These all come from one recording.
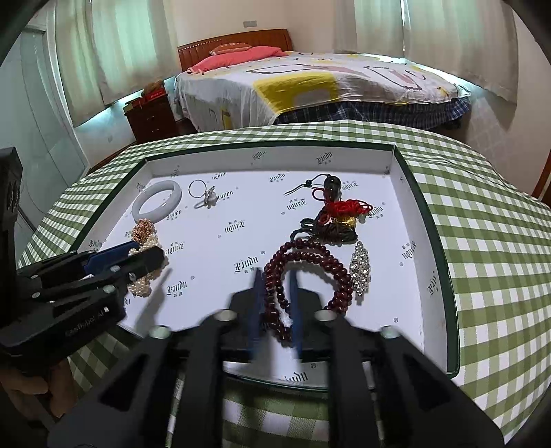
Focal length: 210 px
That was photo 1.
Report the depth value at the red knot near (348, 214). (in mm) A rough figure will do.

about 165 mm

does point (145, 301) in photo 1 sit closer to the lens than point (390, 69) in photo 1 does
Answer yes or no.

yes

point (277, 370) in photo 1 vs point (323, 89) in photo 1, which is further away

point (323, 89) in photo 1

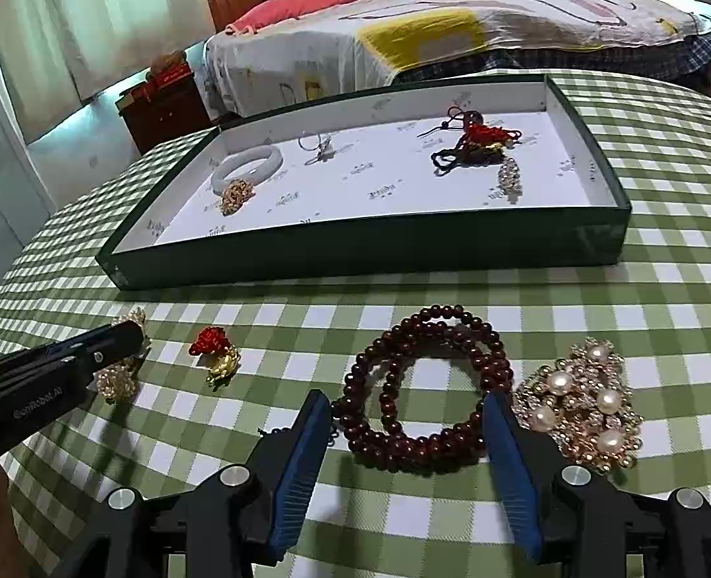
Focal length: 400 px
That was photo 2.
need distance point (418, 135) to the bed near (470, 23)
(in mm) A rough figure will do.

about 406 mm

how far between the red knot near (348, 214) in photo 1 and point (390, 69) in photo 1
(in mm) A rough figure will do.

about 1021 mm

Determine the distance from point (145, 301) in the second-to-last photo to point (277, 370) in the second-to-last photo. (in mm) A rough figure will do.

about 117 mm

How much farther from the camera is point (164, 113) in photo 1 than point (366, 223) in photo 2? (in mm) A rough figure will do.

1470 mm

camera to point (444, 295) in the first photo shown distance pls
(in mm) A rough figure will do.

about 88 mm

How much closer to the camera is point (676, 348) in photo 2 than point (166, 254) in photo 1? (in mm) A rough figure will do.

50 mm

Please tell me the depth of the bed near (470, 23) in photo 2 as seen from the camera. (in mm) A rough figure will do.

about 528 mm

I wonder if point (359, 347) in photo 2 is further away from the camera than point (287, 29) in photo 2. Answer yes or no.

no

